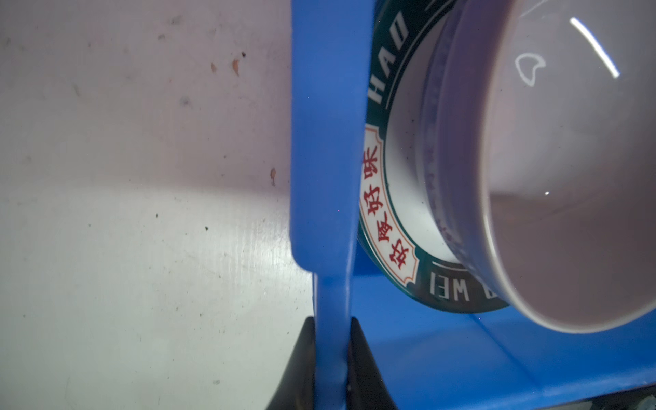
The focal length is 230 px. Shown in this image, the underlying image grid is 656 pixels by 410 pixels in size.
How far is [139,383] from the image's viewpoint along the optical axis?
0.570 ft

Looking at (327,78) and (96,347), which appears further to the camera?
(96,347)

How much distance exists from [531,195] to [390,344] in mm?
116

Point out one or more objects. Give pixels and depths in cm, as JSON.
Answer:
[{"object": "grey bowl", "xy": [568, 178], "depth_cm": 13.2}]

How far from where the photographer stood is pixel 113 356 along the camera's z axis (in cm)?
16.4

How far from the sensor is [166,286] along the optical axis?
0.159 meters

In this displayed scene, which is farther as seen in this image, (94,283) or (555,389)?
(94,283)

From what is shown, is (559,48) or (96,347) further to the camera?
(96,347)

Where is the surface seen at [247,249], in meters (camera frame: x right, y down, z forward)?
(-0.058, 0.032, 0.163)

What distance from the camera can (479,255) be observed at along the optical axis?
0.233ft

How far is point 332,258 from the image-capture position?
0.066 metres

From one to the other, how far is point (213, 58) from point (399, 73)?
10.5 centimetres

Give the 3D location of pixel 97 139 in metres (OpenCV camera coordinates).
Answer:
(-0.133, -0.033, 0.130)

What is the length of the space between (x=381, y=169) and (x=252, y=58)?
98 millimetres

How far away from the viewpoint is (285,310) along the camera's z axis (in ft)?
0.598

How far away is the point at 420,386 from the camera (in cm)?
10.7

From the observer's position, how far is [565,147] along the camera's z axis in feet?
0.429

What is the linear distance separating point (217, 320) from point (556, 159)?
24.4cm
